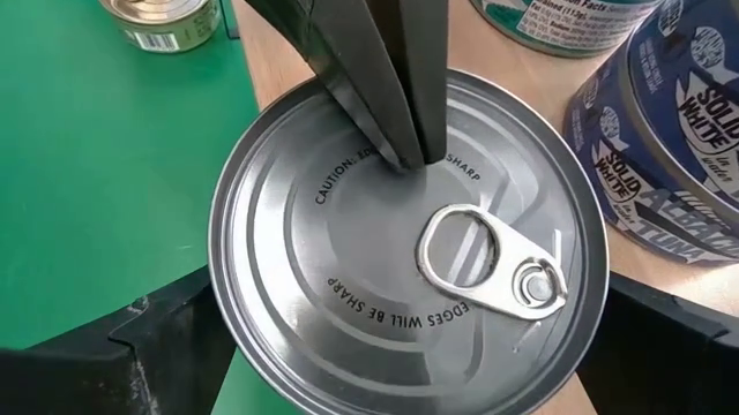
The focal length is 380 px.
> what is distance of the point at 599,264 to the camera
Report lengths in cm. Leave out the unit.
7.4
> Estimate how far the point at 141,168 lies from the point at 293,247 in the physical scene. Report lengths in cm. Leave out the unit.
22.3
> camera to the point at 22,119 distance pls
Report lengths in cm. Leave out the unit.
24.4
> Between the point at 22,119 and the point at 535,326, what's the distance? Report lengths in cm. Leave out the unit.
32.2
